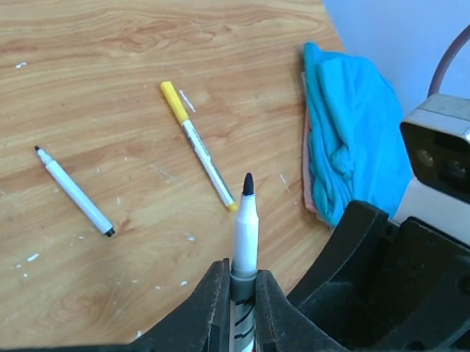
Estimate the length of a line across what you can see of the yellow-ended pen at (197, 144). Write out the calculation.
True size ≈ 14.0 cm
Edge pixels: (164, 82), (233, 210)
Size in the image = √((233 - 164)² + (210 - 82)²) = 145 px
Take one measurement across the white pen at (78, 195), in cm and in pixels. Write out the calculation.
True size ≈ 8.7 cm
Edge pixels: (35, 146), (112, 235)
Size in the image = √((112 - 35)² + (235 - 146)²) = 118 px
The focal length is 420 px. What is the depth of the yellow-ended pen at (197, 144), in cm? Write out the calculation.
Distance from the camera = focal length × true size / size in the image = 420 × 14.0 / 145 = 40.6 cm
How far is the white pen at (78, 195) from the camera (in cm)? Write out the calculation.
Distance from the camera = focal length × true size / size in the image = 420 × 8.7 / 118 = 31.0 cm
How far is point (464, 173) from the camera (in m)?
0.176
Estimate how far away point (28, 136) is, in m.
0.311
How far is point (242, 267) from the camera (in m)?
0.137
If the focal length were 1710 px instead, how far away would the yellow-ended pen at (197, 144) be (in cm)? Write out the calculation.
Distance from the camera = focal length × true size / size in the image = 1710 × 14.0 / 145 = 165.1 cm
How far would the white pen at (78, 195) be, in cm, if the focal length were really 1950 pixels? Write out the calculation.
Distance from the camera = focal length × true size / size in the image = 1950 × 8.7 / 118 = 143.8 cm
